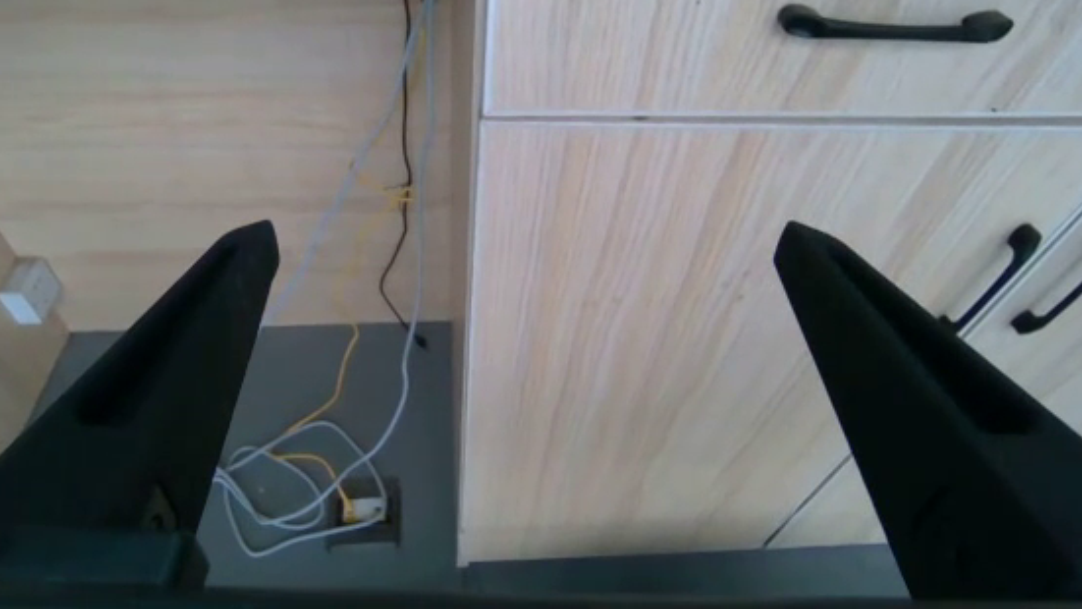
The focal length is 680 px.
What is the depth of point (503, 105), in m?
0.37
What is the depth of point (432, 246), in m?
1.14
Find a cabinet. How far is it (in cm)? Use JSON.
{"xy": [643, 334], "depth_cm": 52.4}
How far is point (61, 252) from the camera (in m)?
1.14
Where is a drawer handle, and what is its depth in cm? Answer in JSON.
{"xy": [894, 26], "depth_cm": 32.5}
